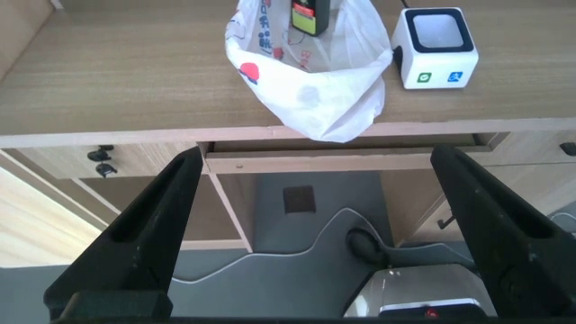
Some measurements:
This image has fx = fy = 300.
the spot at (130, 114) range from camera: 42.9 cm
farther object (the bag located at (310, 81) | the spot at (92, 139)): The spot at (92, 139)
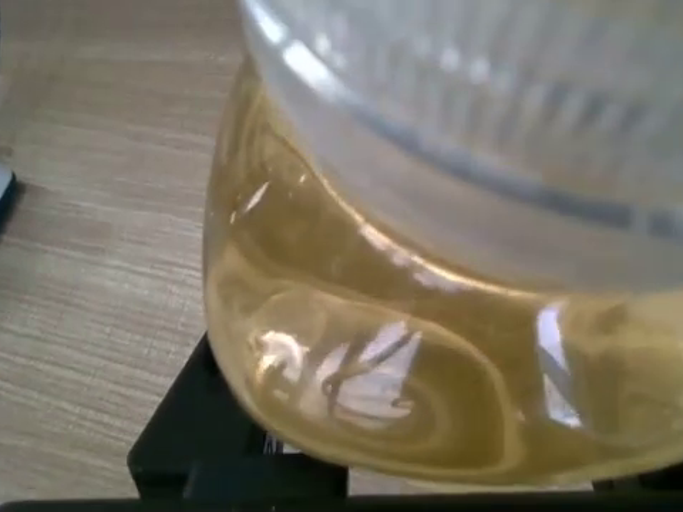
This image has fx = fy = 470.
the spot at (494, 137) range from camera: 20.1 cm
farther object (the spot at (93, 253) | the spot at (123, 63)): The spot at (123, 63)
